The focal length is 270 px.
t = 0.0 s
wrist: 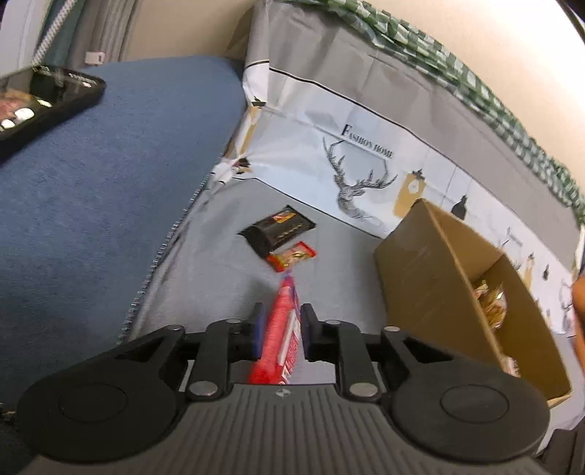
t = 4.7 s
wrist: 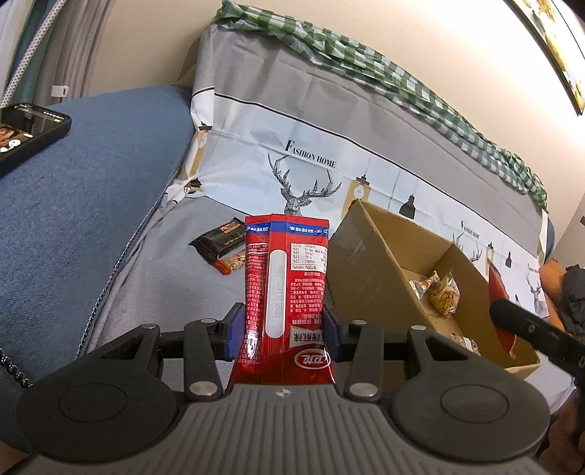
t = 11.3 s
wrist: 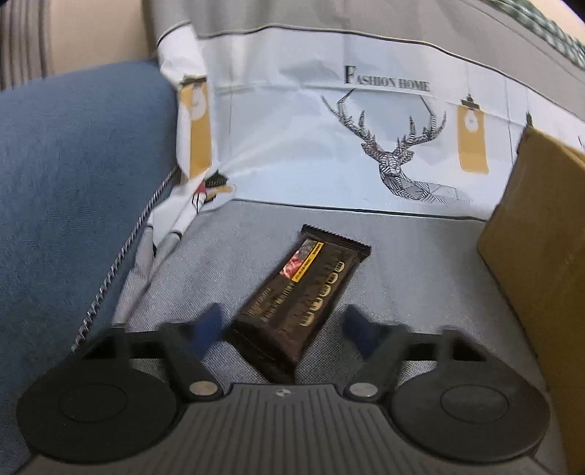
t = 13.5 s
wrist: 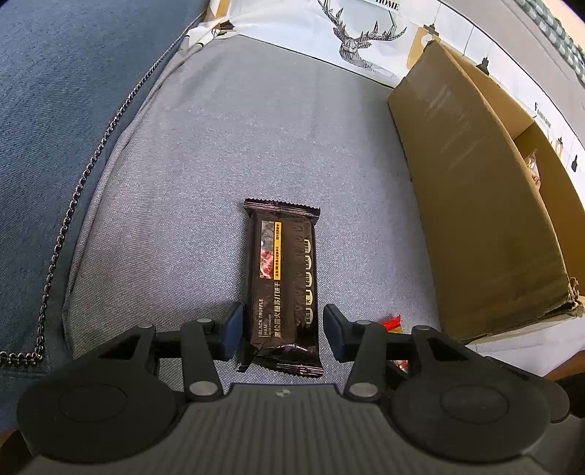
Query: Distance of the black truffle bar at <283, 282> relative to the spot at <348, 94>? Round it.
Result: Around 0.28m.
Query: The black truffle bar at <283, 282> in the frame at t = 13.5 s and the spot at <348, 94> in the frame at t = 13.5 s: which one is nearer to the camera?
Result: The black truffle bar at <283, 282> in the frame at t = 13.5 s.
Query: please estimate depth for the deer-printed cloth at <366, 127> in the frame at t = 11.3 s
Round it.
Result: Around 0.34m.
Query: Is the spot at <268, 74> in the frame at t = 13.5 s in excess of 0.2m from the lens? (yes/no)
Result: Yes.
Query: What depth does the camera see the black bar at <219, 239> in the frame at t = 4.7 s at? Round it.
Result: Around 0.39m.
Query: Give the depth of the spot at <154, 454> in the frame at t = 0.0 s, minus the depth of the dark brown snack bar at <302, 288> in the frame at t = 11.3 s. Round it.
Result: -0.13m.
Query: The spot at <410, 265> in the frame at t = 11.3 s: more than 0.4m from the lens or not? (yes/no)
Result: No.
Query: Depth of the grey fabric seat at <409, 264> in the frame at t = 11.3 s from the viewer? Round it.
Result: Around 0.20m.
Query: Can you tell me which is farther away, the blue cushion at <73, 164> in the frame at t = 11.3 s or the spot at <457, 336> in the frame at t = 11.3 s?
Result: The blue cushion at <73, 164> in the frame at t = 11.3 s.
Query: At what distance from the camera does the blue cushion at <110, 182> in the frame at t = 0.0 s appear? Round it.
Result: Around 0.12m.
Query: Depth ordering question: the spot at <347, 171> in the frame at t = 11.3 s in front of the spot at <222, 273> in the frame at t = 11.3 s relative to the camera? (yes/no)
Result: No.
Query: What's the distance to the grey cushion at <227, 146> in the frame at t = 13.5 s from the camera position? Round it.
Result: Around 0.22m.
